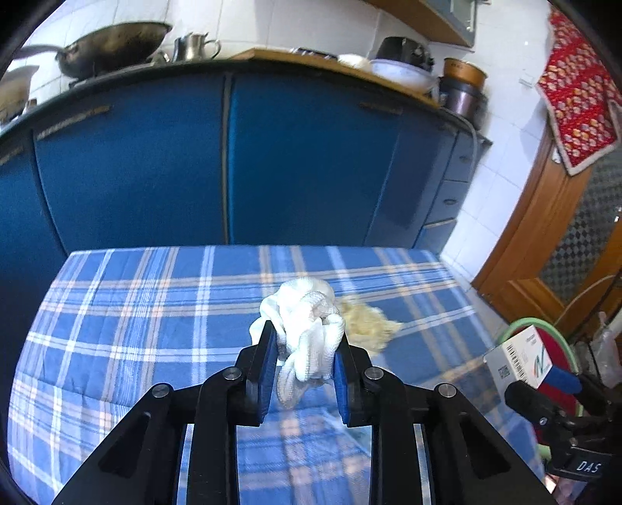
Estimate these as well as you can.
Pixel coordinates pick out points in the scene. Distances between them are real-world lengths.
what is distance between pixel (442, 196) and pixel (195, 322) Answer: 108.5 cm
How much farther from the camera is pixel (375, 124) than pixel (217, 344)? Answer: 32.4 cm
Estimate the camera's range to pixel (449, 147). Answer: 72.8 cm
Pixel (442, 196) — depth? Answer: 92.8 cm
